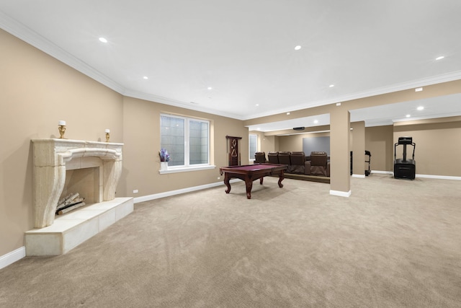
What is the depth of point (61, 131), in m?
2.328
